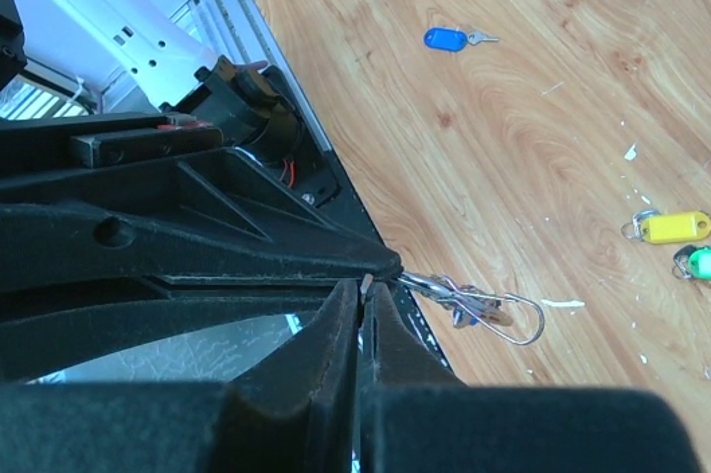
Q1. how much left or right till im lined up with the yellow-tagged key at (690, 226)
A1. Right 24.0 centimeters.

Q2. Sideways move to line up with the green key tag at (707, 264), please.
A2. Right 24.5 centimeters.

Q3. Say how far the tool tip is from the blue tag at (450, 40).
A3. 44.4 centimeters.

